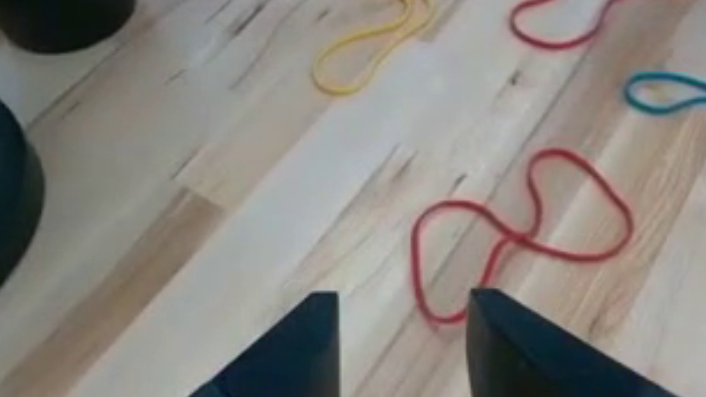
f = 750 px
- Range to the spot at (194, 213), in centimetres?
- 35.4 centimetres
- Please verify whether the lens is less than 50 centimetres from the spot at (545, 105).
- yes
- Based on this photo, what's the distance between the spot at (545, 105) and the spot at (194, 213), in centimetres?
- 18.4 centimetres
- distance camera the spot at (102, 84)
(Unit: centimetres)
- 40.8 centimetres
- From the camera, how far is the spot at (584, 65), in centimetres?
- 39.8 centimetres
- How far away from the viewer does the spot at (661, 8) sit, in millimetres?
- 422 millimetres
